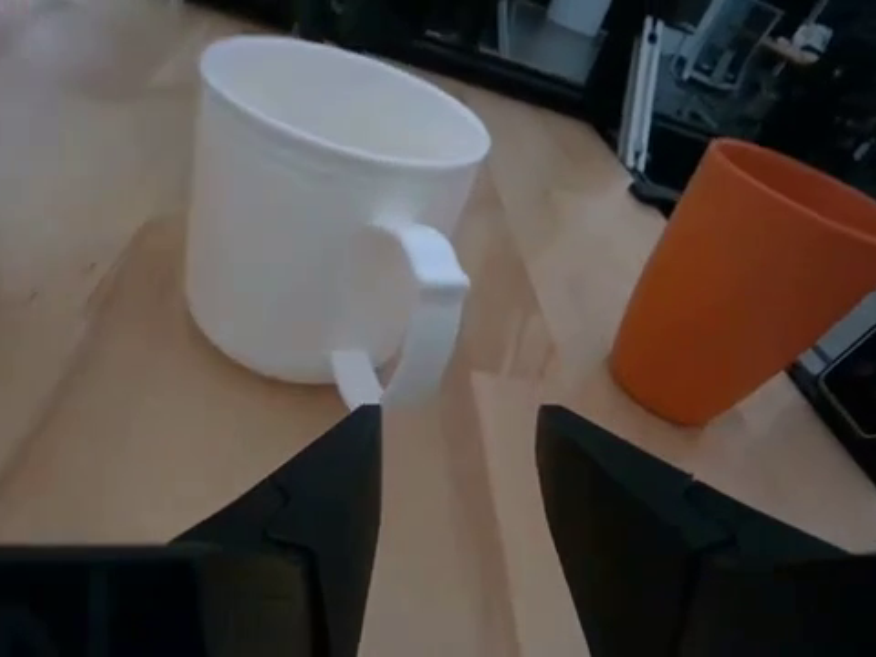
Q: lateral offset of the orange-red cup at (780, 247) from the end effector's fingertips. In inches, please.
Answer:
4.4 inches right
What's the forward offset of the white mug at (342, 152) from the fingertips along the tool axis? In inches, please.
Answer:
2.0 inches
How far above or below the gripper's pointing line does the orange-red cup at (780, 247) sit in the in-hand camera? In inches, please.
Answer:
0.6 inches up
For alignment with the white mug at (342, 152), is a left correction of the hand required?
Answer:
yes
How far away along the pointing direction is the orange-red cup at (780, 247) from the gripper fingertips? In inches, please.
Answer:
3.8 inches
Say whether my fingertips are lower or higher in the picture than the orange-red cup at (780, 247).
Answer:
lower
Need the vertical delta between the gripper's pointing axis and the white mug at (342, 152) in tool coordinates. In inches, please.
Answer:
1.9 inches up
